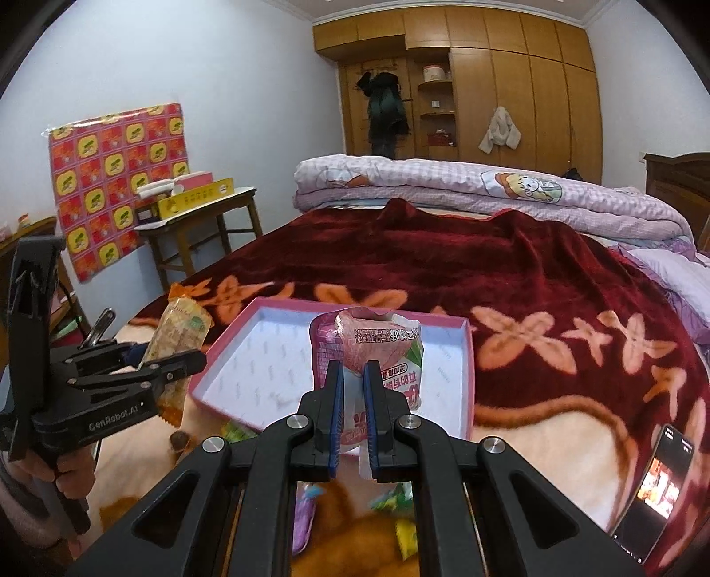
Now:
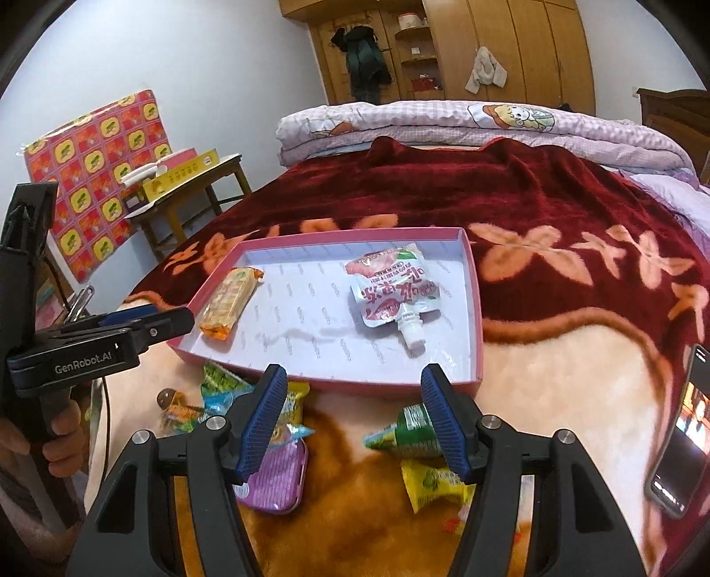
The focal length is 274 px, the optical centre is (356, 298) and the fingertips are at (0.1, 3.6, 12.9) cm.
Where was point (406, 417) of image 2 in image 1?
[404, 489]
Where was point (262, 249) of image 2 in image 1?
[279, 309]
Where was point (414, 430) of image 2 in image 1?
[411, 499]
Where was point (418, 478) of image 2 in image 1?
[408, 534]
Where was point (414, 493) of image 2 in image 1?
[404, 545]
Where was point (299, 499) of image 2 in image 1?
[307, 543]
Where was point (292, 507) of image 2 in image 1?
[301, 549]
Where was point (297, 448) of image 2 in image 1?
[307, 504]
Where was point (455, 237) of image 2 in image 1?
[459, 326]
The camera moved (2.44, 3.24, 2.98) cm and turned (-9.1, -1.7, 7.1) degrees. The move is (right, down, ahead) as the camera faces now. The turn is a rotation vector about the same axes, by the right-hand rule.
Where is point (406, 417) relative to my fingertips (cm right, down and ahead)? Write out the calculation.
Match in image 1: (404, 489)
Lens distortion: too large to triangulate
Depth by eye ≈ 13.9 cm
Right of the camera ≈ 2.8 cm
Down from the camera ≈ 6.6 cm
From the fingertips = (right, down, depth) − fingertips = (2.8, 6.6, 13.9) − (0.1, 3.6, 12.9) = (2.7, 3.0, 1.0) cm
Would the fingertips close on that exact spot? no
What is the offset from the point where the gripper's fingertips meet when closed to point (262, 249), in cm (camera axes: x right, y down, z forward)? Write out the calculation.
Match in image 1: (279, 309)
Lens distortion: too large to triangulate
Depth by eye ≈ 33.4 cm
Right of the camera ≈ -12.0 cm
Down from the camera ≈ -6.4 cm
From the fingertips = (right, down, depth) − fingertips = (-12.0, -6.4, 33.4) − (0.1, 3.6, 12.9) = (-12.1, -10.0, 20.5) cm
Would the fingertips close on that exact spot? no
